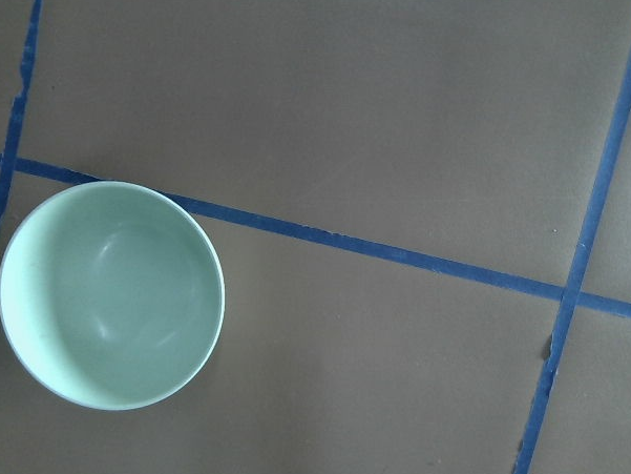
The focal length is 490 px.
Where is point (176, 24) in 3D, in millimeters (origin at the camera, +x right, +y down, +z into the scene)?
(-94, -144, 327)

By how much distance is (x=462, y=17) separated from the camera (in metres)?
0.323

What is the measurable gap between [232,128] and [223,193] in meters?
0.045

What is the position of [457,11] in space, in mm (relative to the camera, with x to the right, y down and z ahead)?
(94, -150, 323)

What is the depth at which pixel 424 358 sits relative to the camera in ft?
1.106

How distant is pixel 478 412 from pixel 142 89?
32.1 centimetres

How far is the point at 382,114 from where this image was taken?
328mm

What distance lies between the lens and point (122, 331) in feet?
1.078

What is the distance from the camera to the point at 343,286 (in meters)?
0.335

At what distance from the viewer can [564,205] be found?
1.080 ft

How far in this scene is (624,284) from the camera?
33.2cm

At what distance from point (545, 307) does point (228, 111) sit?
0.834 ft

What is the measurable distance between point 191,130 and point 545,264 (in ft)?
0.845

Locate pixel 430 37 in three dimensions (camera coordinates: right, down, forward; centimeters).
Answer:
(7.7, -13.3, 32.4)

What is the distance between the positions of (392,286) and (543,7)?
210 mm

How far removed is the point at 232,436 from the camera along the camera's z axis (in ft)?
1.126

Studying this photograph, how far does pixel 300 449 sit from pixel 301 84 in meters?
0.253

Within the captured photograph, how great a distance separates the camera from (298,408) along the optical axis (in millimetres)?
341
